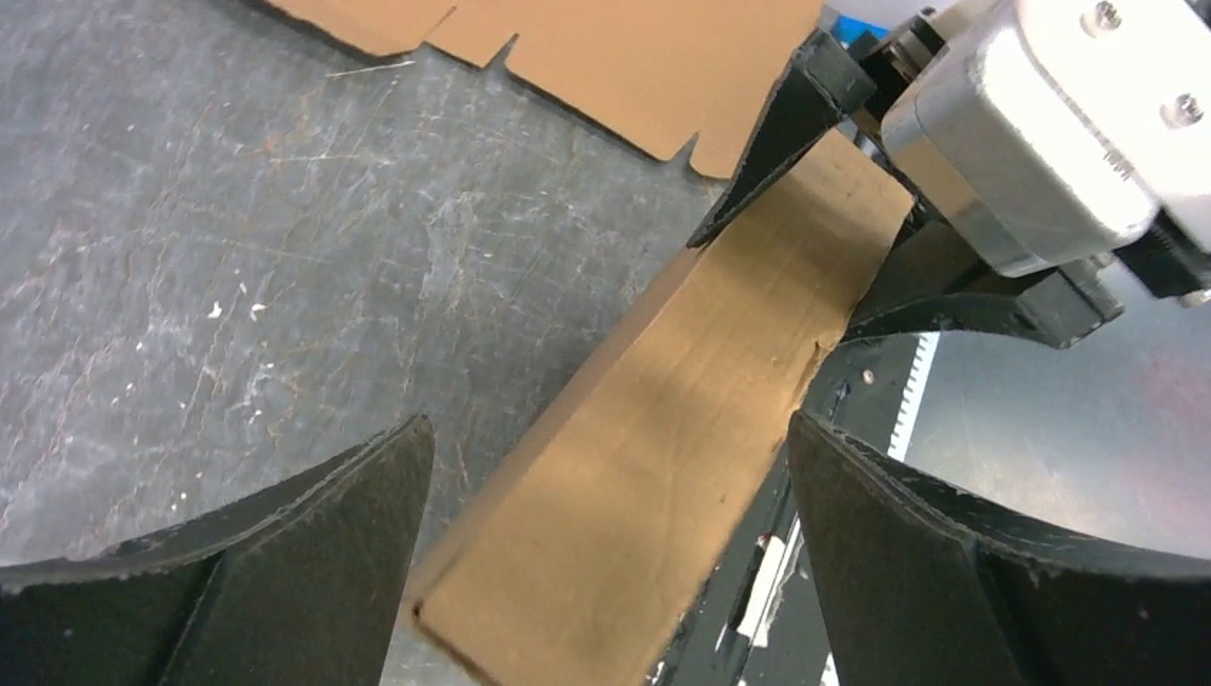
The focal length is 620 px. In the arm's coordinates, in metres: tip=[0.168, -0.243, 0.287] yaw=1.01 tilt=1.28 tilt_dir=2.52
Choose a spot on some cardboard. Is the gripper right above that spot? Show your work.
Cardboard: at (553, 586)
Where the gripper would land: (583, 454)
Offset right in the picture ≈ -0.008 m
Offset up in the picture ≈ -0.036 m
Picture right, in the arm's axes = (cos(yaw), sin(yaw)) = (cos(1.01), sin(1.01)) = (0.532, 0.847)
Picture up, in the arm's axes = (-sin(yaw), cos(yaw)) = (-0.847, 0.532)
Move = offset right × picture right + offset up × picture up = -0.008 × (0.532, 0.847) + (-0.036) × (-0.847, 0.532) = (0.026, -0.026) m
New position = tip + move = (0.168, -0.243) + (0.026, -0.026) = (0.194, -0.269) m
Length of the move = √(0.026² + (-0.026)²) = 0.037 m
Lined up (within 0.02 m)? 0.037 ≥ 0.02, so no
